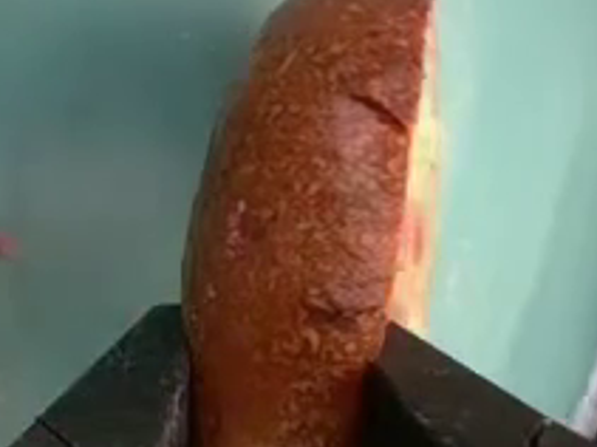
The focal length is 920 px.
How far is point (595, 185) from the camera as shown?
28.4 cm

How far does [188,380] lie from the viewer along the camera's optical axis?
0.089 meters

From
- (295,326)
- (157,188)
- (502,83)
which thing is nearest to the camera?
(295,326)

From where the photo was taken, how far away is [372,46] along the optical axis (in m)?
0.091

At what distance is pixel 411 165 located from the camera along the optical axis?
0.093 metres

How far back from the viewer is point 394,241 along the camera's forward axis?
0.292 ft

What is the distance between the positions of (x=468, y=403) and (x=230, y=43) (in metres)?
0.096

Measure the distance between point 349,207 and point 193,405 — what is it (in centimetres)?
2.5

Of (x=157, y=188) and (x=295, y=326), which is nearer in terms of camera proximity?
(x=295, y=326)

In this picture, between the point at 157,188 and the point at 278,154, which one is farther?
the point at 157,188

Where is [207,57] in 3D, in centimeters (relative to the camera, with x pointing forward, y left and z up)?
(15.5, 1.6, 2.8)

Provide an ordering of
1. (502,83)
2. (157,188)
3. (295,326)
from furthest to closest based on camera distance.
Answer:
(502,83)
(157,188)
(295,326)

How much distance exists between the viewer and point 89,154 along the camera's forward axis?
13.7 cm

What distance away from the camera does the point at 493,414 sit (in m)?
0.078

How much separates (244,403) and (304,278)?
1.3 centimetres

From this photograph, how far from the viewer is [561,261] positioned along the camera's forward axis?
28.1cm

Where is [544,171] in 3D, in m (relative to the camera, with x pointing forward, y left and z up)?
(0.277, -0.069, 0.015)

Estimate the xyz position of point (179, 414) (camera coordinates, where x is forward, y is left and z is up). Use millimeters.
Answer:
(86, 11, -18)

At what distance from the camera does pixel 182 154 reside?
0.514 feet

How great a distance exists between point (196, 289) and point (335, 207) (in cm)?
1.6

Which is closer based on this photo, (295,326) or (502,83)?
(295,326)

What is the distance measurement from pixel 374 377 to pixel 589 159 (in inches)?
8.37

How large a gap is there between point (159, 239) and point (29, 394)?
3.5 centimetres
